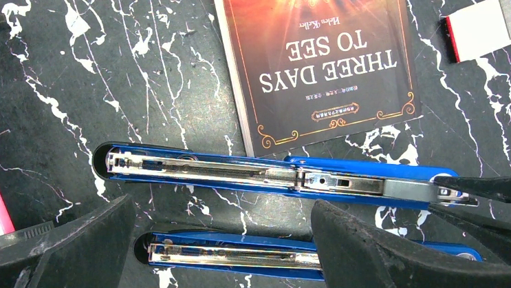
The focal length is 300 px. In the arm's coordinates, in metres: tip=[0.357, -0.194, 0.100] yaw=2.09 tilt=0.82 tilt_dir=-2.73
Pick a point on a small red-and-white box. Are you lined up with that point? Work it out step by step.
Small red-and-white box: pixel (482, 27)
Spot straight below the gripper: (212, 187)
Offset right in the picture ≈ 0.217 m
Offset up in the picture ≈ 0.124 m
Picture right, in the arm's axes = (cos(yaw), sin(yaw)) = (cos(2.09), sin(2.09)) = (-0.496, 0.868)
Picture up, in the arm's axes = (-sin(yaw), cos(yaw)) = (-0.868, -0.496)
Move = offset right · picture right + offset up · picture up = 0.217 · (-0.496, 0.868) + 0.124 · (-0.868, -0.496) = (-0.215, 0.127) m
Goal = tip + move = (0.357, -0.194) + (-0.215, 0.127) = (0.142, -0.067) m
Distance to move = √((-0.215)² + 0.127²) = 0.250 m
Lined up (within 0.02 m)? 0.250 ≥ 0.02, so no
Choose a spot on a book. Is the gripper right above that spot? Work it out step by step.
Book: pixel (328, 83)
Spot straight below the gripper: (212, 187)
Offset right in the picture ≈ 0.088 m
Offset up in the picture ≈ 0.076 m
Picture right, in the arm's axes = (cos(yaw), sin(yaw)) = (cos(2.09), sin(2.09)) = (-0.496, 0.868)
Picture up, in the arm's axes = (-sin(yaw), cos(yaw)) = (-0.868, -0.496)
Move = offset right · picture right + offset up · picture up = 0.088 · (-0.496, 0.868) + 0.076 · (-0.868, -0.496) = (-0.110, 0.039) m
Goal = tip + move = (0.357, -0.194) + (-0.110, 0.039) = (0.247, -0.155) m
Distance to move = √((-0.110)² + 0.039²) = 0.117 m
Lined up (within 0.02 m)? 0.117 ≥ 0.02, so no
